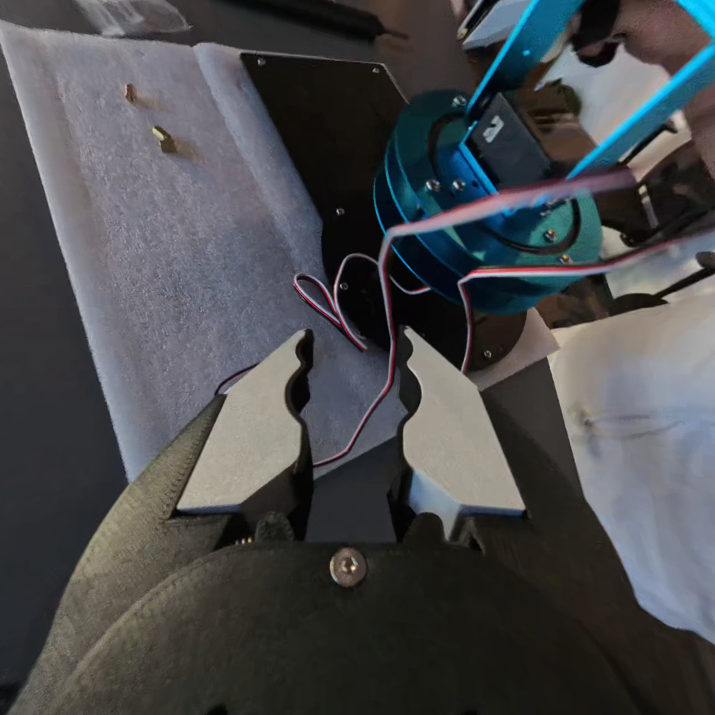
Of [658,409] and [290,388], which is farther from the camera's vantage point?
[658,409]

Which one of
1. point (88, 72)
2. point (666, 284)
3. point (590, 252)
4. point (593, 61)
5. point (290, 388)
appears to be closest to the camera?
point (290, 388)

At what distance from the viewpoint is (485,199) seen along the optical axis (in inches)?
4.17

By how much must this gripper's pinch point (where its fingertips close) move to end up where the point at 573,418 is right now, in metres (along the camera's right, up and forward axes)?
(0.215, -0.075, 0.145)

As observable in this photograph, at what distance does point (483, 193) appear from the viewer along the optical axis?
5.44 inches

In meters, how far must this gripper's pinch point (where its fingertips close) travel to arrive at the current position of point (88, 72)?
0.236

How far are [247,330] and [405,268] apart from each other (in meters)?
0.110

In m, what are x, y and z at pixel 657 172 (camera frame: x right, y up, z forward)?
(1.719, 1.057, 1.719)

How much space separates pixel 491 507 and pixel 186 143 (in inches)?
9.91

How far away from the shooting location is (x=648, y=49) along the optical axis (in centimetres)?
23.7

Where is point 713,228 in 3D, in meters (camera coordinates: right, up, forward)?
(1.812, 0.655, 1.526)

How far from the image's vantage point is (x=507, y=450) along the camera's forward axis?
7.5cm

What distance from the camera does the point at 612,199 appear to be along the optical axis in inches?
65.26

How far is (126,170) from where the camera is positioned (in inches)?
6.80

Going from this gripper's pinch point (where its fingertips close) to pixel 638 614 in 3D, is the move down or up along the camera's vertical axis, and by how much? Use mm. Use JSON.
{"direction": "down", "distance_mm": 56}

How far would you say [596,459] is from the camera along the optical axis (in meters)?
0.273

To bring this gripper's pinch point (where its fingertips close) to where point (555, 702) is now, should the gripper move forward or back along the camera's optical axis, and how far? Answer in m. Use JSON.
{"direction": "back", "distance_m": 0.115}

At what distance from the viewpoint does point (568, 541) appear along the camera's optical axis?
0.057 metres

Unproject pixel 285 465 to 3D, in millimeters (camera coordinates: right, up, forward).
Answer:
(-17, -26, 71)

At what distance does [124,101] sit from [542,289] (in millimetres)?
270

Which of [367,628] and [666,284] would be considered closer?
[367,628]

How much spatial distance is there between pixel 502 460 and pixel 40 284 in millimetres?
208

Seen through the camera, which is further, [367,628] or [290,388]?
[290,388]

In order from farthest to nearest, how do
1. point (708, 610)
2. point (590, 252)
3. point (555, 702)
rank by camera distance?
point (708, 610)
point (590, 252)
point (555, 702)

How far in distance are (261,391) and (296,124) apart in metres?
0.217

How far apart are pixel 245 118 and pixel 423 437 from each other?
25.2 centimetres

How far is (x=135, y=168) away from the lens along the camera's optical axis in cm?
17.5
